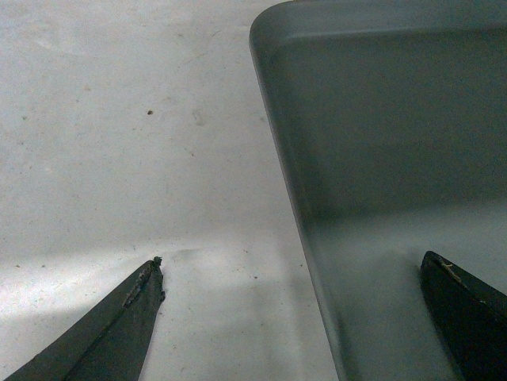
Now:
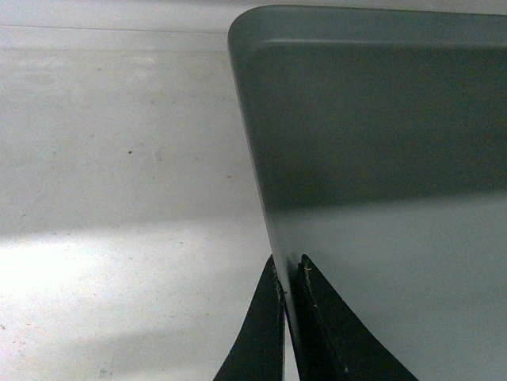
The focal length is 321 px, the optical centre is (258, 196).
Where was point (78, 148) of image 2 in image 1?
[65, 110]
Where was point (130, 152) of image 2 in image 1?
[150, 113]
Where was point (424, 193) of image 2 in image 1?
out of view
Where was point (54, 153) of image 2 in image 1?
[25, 119]
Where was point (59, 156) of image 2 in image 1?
[34, 124]
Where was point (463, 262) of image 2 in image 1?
out of view
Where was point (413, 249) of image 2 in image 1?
out of view
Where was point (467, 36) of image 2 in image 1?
out of view
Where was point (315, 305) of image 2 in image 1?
on the gripper
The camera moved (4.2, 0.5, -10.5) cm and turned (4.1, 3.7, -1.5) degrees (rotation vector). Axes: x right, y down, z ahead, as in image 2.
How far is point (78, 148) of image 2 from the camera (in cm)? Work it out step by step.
Match in image 1: (65, 110)
Lens distortion: small
Without the rotation = (65, 110) rotated by (-4.1, -3.7, 1.5) degrees = (41, 126)
Disparity in x = 41 - 78 = -37 px
Pixels from centre = 41 - 258 = -217 px
Depth = (focal length * move right - pixels from centre * move ahead) / disparity = (321 * 4.2 - (-217) * (-10.5)) / (-37) = (1348.2 - 2278.5) / (-37) = -930.3 / (-37) = 25.1 cm
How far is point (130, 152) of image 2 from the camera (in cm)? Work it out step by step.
Match in image 1: (150, 113)
Lens distortion: small
Without the rotation = (150, 113) rotated by (-4.1, -3.7, 1.5) degrees = (130, 132)
Disparity in y = 132 - 152 = -20 px
Pixels from centre = 132 - 196 = -64 px
Depth = (focal length * move down - pixels from centre * move ahead) / disparity = (321 * 0.5 - (-64) * (-10.5)) / (-20) = (160.5 - 672) / (-20) = -511.5 / (-20) = 25.6 cm
